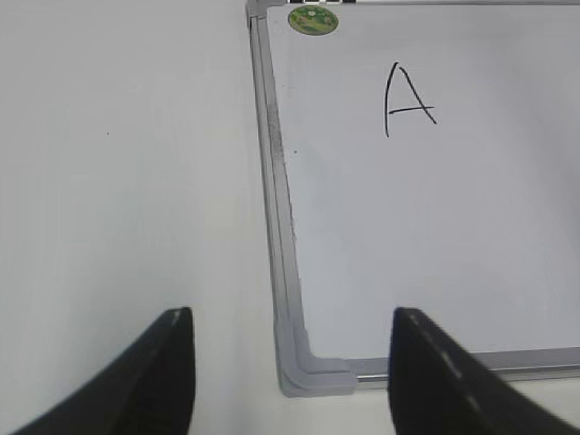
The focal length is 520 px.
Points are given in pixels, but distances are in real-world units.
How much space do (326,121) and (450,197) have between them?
134 mm

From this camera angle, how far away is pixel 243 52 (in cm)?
55.2

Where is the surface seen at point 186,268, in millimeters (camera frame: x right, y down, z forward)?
(-78, 39, 394)

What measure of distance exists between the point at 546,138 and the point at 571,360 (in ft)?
0.739

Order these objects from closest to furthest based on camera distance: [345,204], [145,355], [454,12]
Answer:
[145,355]
[345,204]
[454,12]

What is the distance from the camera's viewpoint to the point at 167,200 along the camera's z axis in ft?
1.410

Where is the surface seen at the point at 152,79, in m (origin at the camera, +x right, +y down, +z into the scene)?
(-0.137, -0.137, 0.515)

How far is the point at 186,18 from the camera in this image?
1.901 feet

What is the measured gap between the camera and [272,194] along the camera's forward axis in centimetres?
44.1

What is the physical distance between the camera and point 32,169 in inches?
17.15

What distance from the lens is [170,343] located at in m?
0.098

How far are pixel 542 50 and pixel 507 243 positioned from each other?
0.282 m

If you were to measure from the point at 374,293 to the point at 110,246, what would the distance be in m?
0.205

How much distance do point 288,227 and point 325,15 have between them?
0.991 ft

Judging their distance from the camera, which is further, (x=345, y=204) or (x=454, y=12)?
(x=454, y=12)

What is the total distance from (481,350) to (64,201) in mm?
338

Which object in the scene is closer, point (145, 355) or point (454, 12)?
point (145, 355)

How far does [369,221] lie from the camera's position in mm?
432

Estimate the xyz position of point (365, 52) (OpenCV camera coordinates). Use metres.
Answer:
(0.082, -0.178, 0.564)

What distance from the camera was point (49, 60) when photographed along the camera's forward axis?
519 mm

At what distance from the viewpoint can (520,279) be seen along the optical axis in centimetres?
41.2

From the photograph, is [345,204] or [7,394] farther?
[345,204]

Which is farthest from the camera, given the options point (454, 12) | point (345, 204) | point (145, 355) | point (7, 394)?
point (454, 12)
